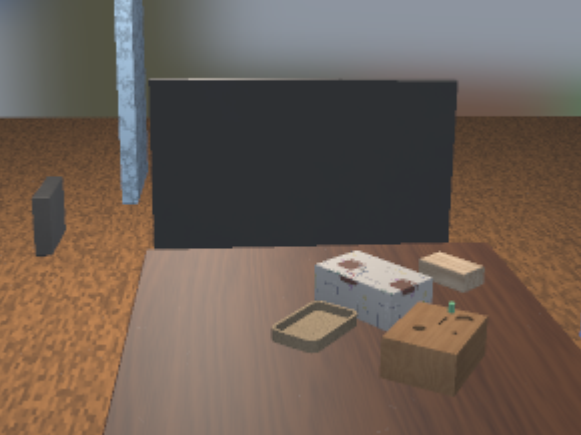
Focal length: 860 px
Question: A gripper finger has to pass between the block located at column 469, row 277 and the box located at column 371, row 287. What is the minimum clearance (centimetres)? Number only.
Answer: 8.7

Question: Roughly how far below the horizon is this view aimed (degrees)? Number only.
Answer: 18

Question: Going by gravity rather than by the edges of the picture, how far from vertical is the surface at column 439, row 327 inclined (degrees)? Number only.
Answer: 89

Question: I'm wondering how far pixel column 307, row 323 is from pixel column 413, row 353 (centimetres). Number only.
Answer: 18.9

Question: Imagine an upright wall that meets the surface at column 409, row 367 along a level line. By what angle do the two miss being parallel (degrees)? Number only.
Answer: 0

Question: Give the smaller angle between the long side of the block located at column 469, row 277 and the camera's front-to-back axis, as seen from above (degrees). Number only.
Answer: 42

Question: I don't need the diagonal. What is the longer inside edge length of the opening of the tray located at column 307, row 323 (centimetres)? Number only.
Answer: 9.6

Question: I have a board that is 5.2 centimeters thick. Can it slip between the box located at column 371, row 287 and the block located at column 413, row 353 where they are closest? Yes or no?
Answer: No

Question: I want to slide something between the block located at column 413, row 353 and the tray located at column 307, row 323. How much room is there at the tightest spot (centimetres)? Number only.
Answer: 7.9

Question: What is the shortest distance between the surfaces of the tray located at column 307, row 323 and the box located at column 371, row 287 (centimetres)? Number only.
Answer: 0.9

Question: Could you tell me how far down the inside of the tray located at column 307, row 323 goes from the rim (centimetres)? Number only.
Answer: 1.2

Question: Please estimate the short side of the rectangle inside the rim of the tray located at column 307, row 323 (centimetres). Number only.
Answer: 6.0

